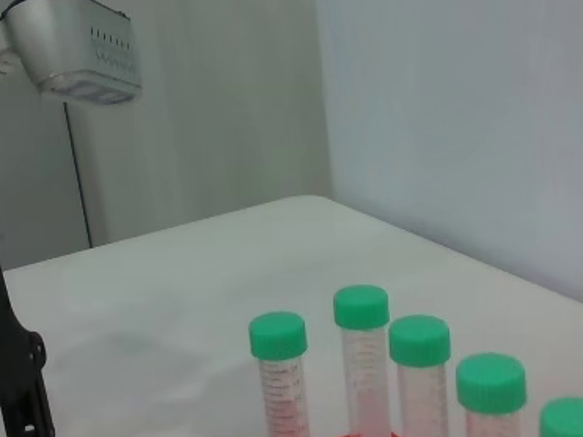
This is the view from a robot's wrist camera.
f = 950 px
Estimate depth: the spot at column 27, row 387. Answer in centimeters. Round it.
44

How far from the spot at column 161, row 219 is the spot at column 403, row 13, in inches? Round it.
32

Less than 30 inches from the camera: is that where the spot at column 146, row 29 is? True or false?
false

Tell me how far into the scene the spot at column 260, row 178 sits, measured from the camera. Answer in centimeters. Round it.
117

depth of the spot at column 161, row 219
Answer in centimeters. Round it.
147

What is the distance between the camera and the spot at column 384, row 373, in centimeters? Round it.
37

